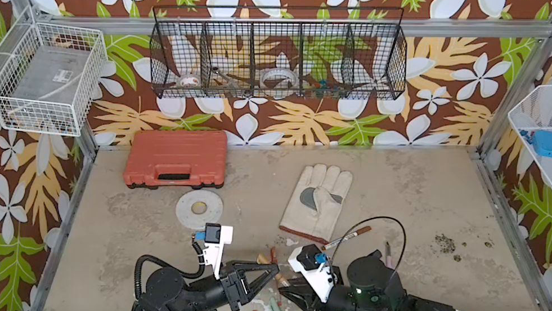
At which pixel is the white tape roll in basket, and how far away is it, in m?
(278, 80), 1.103 m
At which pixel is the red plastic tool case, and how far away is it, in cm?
(185, 159), 116.3 cm
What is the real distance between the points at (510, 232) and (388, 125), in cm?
42.9
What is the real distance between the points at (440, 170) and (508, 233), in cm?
24.3
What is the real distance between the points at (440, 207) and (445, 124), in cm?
26.4
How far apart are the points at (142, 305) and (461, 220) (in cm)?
83.6
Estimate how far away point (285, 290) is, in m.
0.735
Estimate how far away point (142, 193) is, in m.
1.123
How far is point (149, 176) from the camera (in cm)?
108.6
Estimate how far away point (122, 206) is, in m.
1.094
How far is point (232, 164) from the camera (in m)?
1.193
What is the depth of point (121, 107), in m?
1.152
